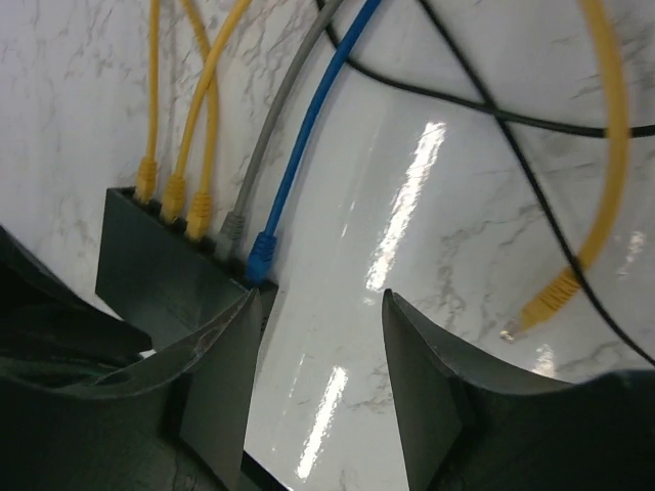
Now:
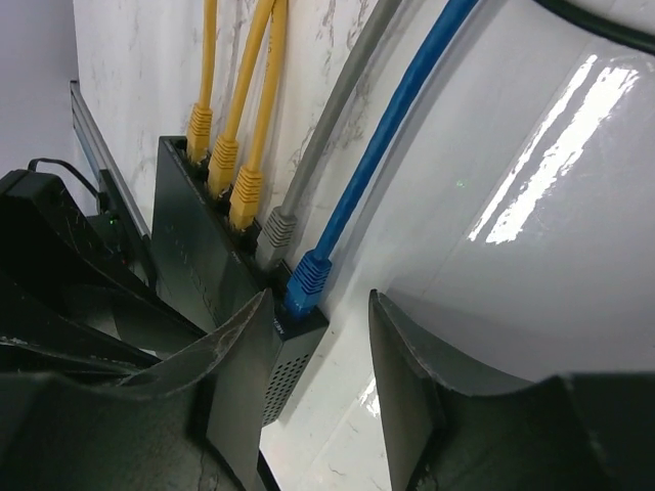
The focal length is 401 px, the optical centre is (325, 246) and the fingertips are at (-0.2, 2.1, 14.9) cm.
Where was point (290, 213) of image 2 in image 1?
[240, 214]
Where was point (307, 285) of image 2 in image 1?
[263, 255]
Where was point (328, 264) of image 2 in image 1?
[274, 239]
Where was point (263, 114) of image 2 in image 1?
[209, 152]
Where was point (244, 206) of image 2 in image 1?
[200, 220]
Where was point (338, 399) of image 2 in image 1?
[295, 342]
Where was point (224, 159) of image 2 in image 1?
[176, 191]
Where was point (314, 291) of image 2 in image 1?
[268, 258]
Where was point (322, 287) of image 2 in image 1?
[272, 257]
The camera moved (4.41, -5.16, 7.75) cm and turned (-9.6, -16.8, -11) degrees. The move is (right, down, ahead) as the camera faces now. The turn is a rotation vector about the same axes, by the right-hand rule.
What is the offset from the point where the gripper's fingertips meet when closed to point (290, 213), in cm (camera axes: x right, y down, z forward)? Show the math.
In image 1: (240, 214)
Lens distortion: small
Corrected for the turn = (240, 214) rotated by (9.6, 16.8, 11) degrees = (372, 141)
Shift in x = 372 - 290 = 82 px
Pixels from centre = 372 - 325 = 47 px
Depth = (focal length × move right - pixels from centre × move ahead) / shift = (401 × 4.41 - 47 × 7.75) / 82 = (1768.41 - 364.25) / 82 = 1404.16 / 82 = 17.1 cm
Right of the camera = (x - centre x) × depth / focal length = (290 - 325) × 17.1 / 401 = -1.5 cm
Down from the camera = (y - centre y) × depth / focal length = (213 - 246) × 17.1 / 401 = -1.4 cm
Offset = (right, down, depth) - fingertips = (-1.5, -1.4, 17.1) - (-0.2, 2.1, 14.9) = (-1.3, -3.5, 2.2) cm
Would closing now pinch that exact spot? no
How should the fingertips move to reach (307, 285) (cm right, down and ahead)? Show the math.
In image 1: (263, 255)
Lens distortion: small
Corrected for the turn = (263, 255) rotated by (9.6, 16.8, 11) degrees = (387, 187)
Shift in y = 187 - 285 = -98 px
Pixels from centre = 187 - 246 = -59 px
Depth = (focal length × move down - pixels from centre × move ahead) / shift = (401 × (-5.16) - (-59) × 7.75) / (-98) = (-2069.16 - (-457.25)) / (-98) = -1611.91 / (-98) = 16.4 cm
Right of the camera = (x - centre x) × depth / focal length = (307 - 325) × 16.4 / 401 = -0.7 cm
Down from the camera = (y - centre y) × depth / focal length = (285 - 246) × 16.4 / 401 = 1.6 cm
Offset = (right, down, depth) - fingertips = (-0.7, 1.6, 16.4) - (-0.2, 2.1, 14.9) = (-0.5, -0.5, 1.5) cm
Would closing now pinch that exact spot? maybe
